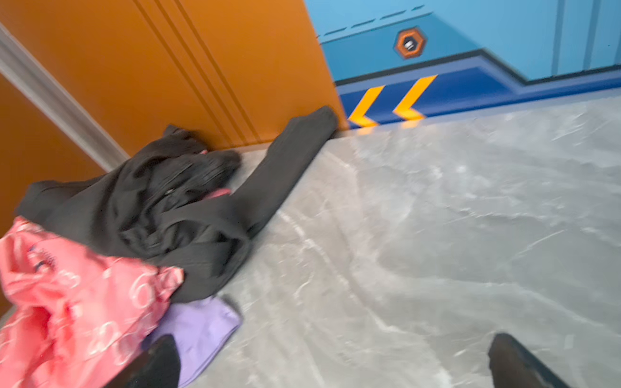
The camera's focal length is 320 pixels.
the cloth at [205, 331] camera distance: 15.9 in
farther target (the spot at [143, 324], the spot at [87, 43]): the spot at [87, 43]
the spot at [234, 96] depth: 24.2 in
